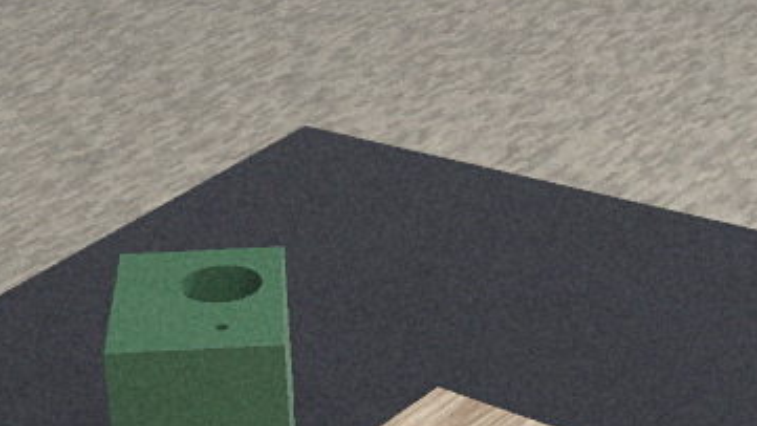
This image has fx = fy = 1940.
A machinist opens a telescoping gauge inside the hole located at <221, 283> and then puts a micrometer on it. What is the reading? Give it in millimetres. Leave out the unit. 27
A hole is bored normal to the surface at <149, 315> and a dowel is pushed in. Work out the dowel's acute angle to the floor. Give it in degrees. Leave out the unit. 90
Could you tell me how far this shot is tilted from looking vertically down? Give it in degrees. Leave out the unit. 66
